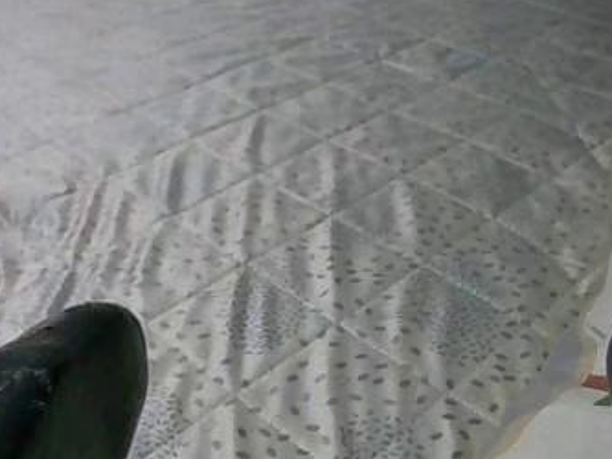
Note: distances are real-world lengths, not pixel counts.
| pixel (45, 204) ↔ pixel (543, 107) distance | 505 millimetres. |
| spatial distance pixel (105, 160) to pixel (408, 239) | 301 millimetres. |
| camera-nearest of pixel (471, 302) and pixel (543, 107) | Pixel (471, 302). |
